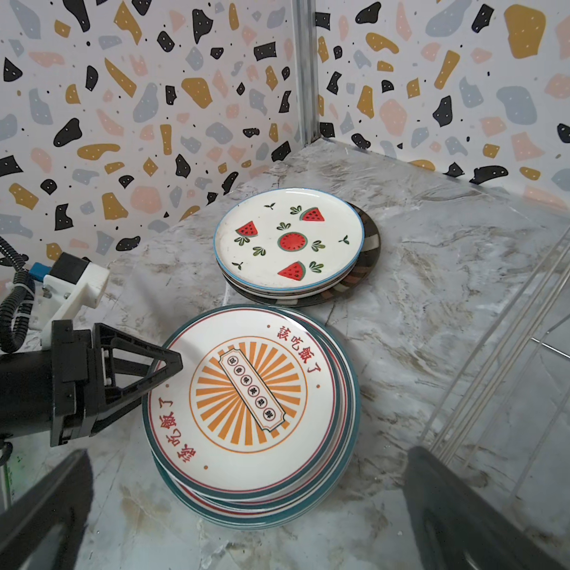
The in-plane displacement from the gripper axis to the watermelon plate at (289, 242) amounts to 5cm right and 6cm down.
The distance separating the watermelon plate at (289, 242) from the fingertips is 37cm.
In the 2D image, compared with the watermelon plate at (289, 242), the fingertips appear lower.
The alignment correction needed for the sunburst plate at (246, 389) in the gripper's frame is 1cm left and 14cm down.
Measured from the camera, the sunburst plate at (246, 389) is 32cm away.
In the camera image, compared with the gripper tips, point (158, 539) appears lower.
